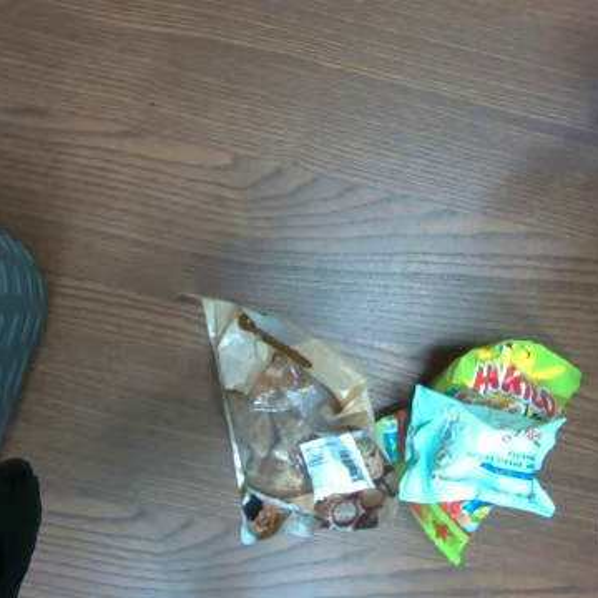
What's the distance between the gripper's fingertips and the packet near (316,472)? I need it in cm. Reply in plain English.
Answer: The distance from the fingertips to the packet near (316,472) is 30.9 cm.
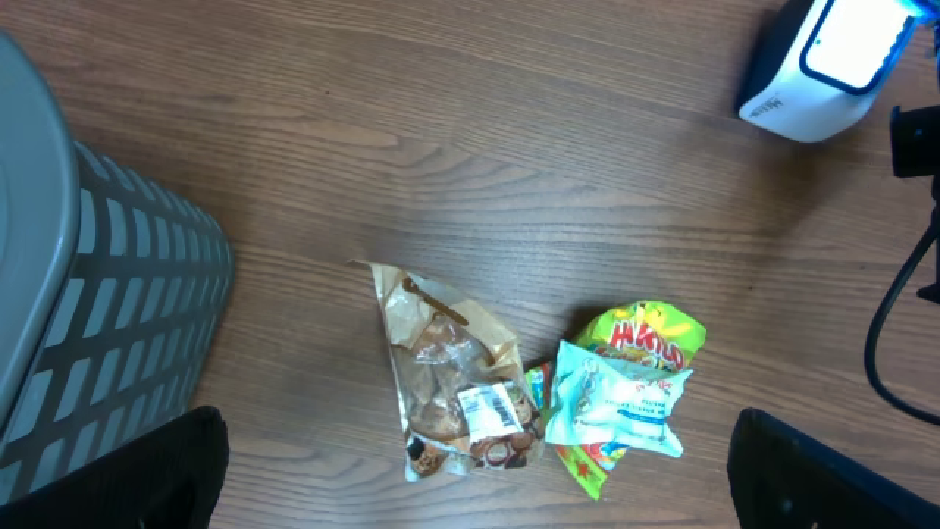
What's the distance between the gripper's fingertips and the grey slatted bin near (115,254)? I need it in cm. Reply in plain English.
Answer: The distance from the fingertips to the grey slatted bin near (115,254) is 19.9 cm.
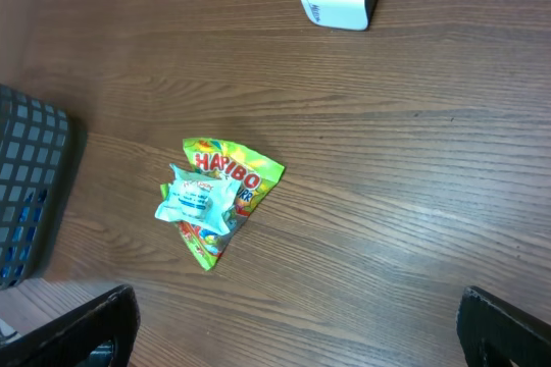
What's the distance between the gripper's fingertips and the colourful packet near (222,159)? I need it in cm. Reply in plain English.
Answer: The distance from the fingertips to the colourful packet near (222,159) is 37.6 cm.
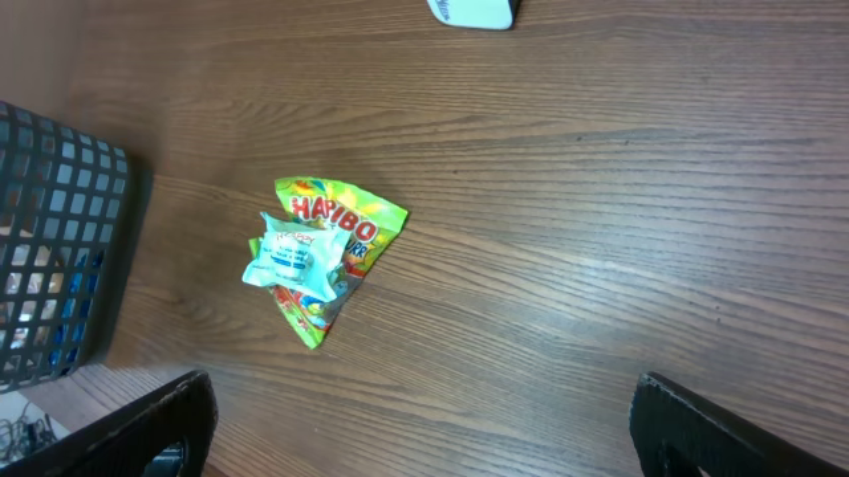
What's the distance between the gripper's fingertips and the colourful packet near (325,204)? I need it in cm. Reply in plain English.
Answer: The distance from the fingertips to the colourful packet near (325,204) is 37.3 cm.
